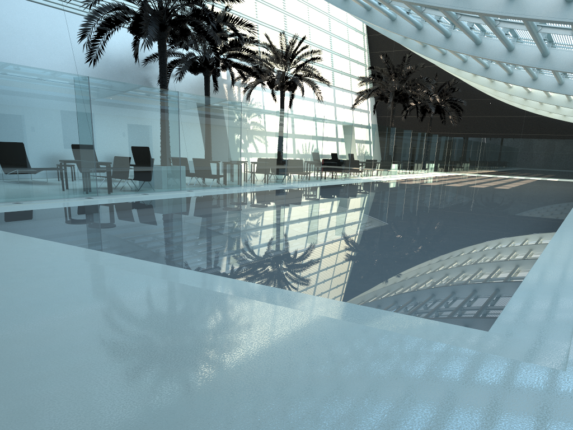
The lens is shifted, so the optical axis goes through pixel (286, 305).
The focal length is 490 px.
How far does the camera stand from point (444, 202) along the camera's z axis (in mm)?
14091

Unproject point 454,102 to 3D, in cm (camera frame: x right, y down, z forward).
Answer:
(1243, -1504, 3606)

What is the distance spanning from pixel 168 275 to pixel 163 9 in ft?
39.4

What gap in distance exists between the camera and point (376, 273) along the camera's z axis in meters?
5.50

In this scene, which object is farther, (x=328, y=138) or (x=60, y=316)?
(x=328, y=138)

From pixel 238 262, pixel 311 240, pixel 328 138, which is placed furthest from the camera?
pixel 328 138

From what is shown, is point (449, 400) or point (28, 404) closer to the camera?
point (28, 404)

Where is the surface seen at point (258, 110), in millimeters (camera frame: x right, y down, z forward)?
(-950, -6560, 16399)

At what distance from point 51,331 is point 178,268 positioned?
7.05 ft

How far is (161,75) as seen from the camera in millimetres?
14083

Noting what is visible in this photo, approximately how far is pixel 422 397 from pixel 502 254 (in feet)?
16.4

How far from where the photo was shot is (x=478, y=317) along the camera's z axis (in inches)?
162

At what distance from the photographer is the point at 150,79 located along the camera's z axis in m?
20.7

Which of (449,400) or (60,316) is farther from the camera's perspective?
(60,316)

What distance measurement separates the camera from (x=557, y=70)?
13.6 m

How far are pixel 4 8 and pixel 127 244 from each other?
47.5 feet

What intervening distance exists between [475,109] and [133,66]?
27435 mm

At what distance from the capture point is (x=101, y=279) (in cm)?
465

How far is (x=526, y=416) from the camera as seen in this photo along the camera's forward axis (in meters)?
2.48

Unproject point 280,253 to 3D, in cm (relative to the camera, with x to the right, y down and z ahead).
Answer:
(-8, -69, 637)

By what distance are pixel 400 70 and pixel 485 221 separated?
2130 cm

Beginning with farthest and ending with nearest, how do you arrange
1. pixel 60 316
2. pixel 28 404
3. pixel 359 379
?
pixel 60 316, pixel 359 379, pixel 28 404

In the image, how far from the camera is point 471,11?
916 cm
